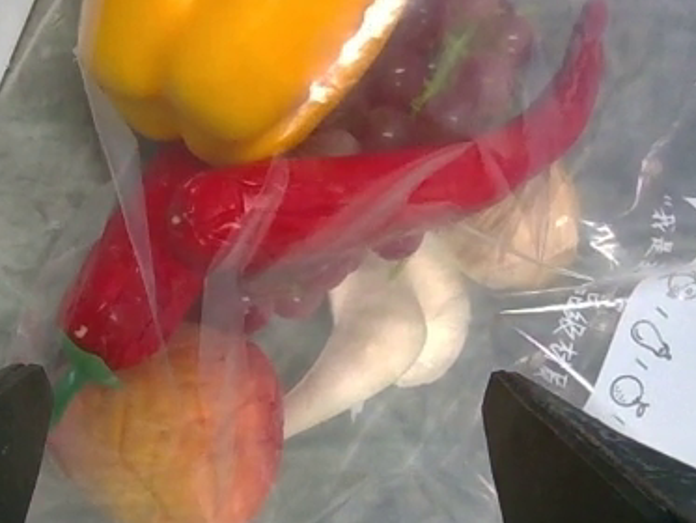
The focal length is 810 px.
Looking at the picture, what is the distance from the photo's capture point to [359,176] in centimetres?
19.8

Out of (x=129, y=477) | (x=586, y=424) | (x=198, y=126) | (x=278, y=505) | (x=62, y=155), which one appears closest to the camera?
(x=586, y=424)

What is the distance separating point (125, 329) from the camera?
19.0cm

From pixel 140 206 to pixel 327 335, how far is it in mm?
84

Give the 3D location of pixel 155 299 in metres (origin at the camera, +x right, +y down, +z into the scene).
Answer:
(-0.046, 0.009, 0.191)

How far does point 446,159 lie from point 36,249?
0.119 meters

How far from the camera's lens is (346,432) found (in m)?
0.301

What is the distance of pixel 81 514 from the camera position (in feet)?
0.835

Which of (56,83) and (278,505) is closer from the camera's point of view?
(56,83)

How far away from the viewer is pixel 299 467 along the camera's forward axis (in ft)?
0.965

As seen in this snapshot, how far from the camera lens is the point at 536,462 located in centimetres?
11.9

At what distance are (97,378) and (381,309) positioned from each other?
0.098 metres

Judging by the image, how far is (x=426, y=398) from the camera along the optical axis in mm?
317

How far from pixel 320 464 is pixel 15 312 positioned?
0.127 meters

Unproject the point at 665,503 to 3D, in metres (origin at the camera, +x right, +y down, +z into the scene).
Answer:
(0.033, 0.025, 0.085)

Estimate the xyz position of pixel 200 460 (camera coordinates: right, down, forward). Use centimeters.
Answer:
(-3.8, 5.1, 20.1)

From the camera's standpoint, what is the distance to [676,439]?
0.233m

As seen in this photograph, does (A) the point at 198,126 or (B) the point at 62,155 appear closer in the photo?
(A) the point at 198,126

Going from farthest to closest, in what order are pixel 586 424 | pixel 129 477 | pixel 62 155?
pixel 62 155
pixel 129 477
pixel 586 424

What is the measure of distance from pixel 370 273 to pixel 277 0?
0.111 meters

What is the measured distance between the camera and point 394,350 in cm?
25.5

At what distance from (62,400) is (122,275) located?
36 millimetres

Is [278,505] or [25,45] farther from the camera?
[278,505]
